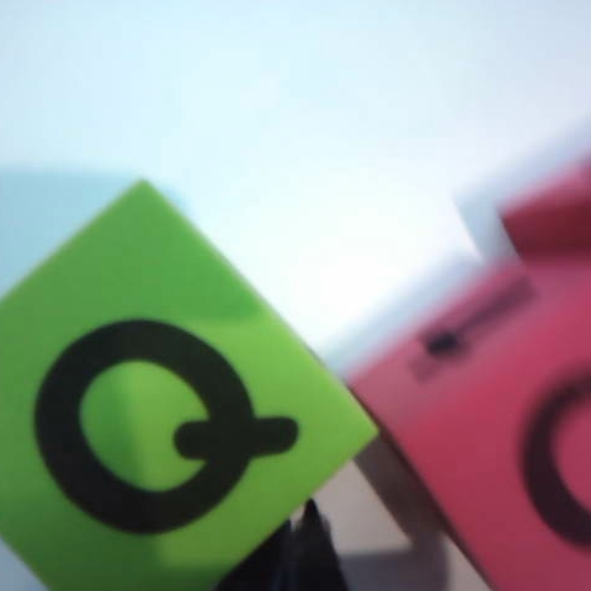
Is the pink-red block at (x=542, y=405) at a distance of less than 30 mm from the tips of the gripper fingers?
no
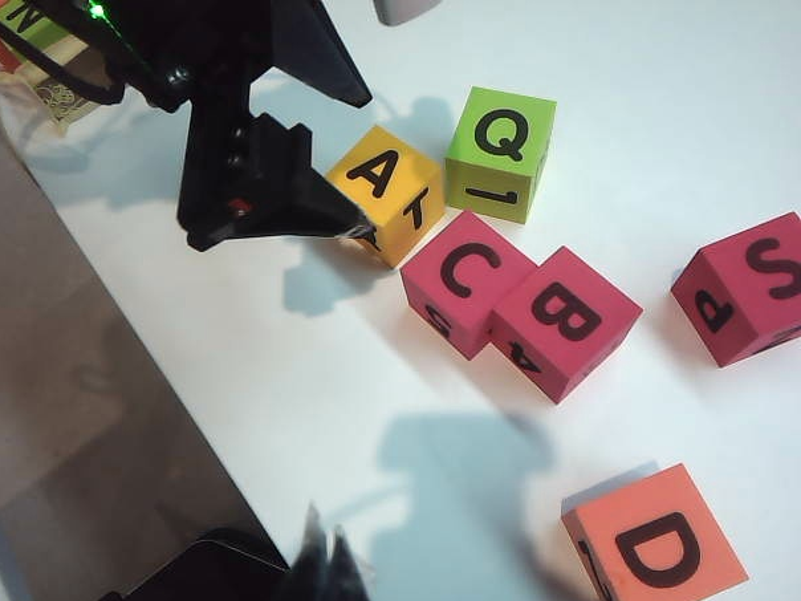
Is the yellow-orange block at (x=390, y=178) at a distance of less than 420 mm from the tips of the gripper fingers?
yes
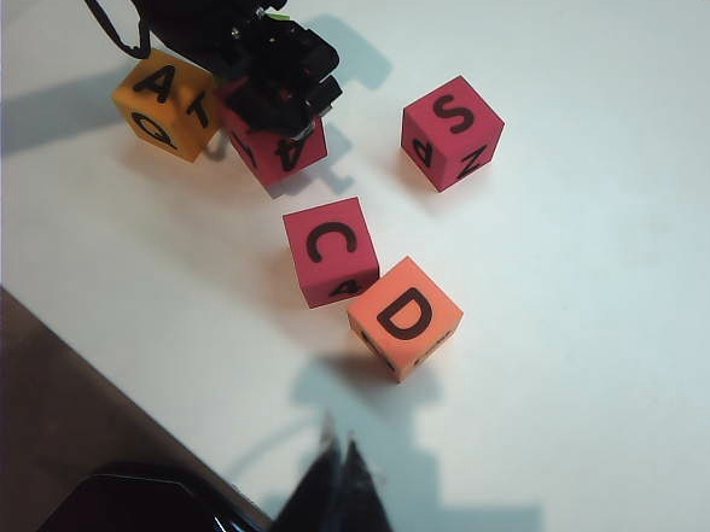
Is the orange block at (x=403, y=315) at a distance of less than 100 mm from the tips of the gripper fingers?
no
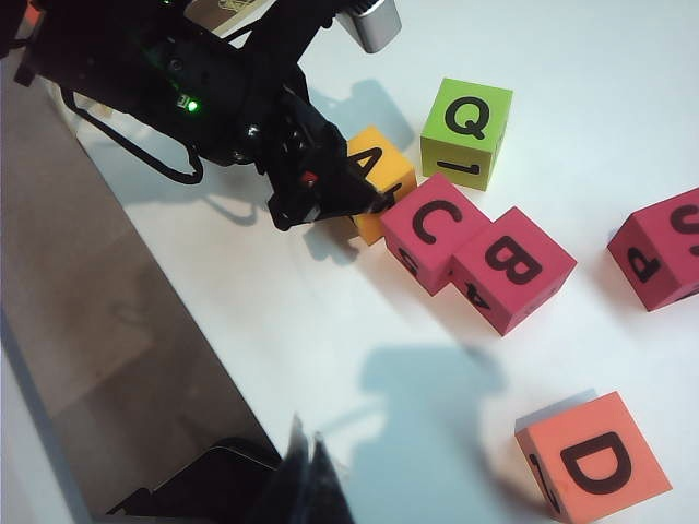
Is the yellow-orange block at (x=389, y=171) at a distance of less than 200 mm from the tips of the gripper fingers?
no
